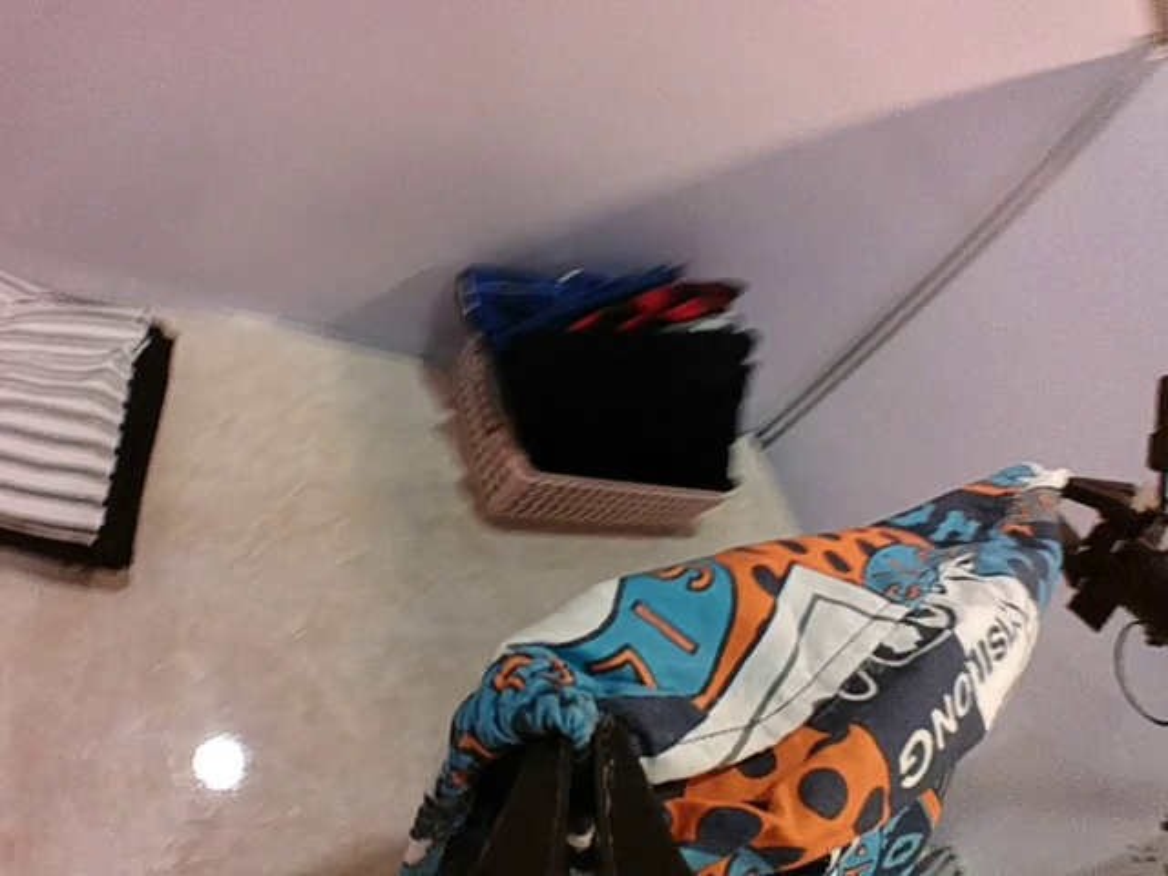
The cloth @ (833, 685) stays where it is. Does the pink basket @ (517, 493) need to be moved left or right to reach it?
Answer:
right
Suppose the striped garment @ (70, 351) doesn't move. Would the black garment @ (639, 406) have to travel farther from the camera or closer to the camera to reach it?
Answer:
closer
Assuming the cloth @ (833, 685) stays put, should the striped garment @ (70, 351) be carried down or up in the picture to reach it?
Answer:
down
